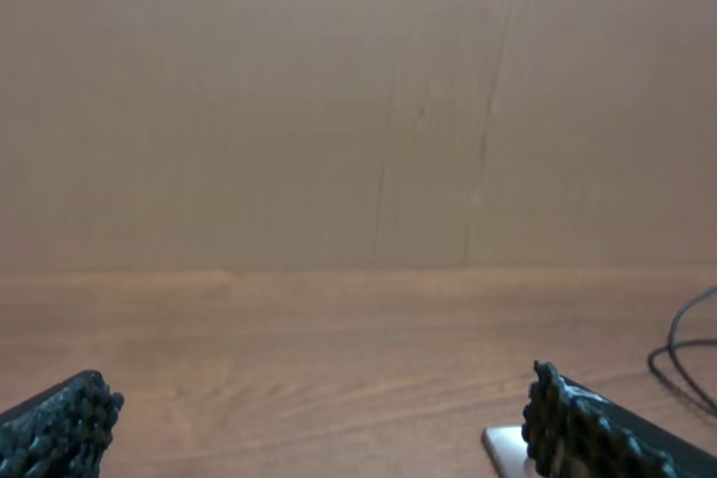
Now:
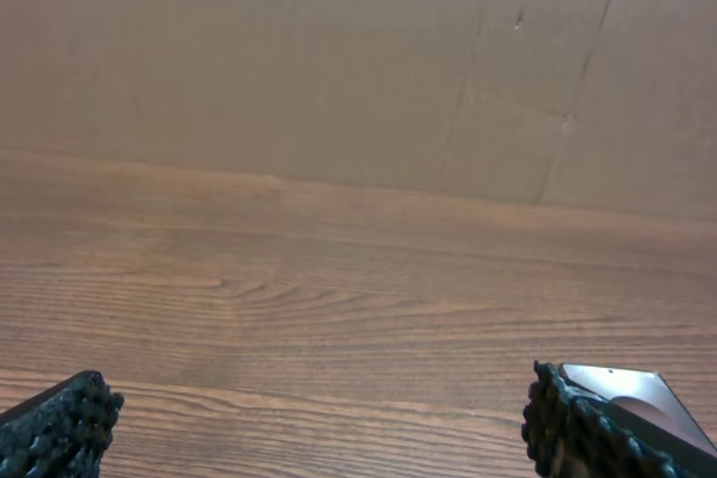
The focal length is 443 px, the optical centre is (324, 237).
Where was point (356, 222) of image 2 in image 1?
[300, 308]
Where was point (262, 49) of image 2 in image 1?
[199, 160]
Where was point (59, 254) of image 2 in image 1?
[16, 384]
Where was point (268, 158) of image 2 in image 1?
[214, 253]
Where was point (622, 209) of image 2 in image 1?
[537, 262]
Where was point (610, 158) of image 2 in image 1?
[518, 220]
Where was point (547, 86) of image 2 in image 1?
[454, 167]
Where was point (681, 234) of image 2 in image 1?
[587, 280]
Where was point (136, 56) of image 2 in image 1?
[81, 176]
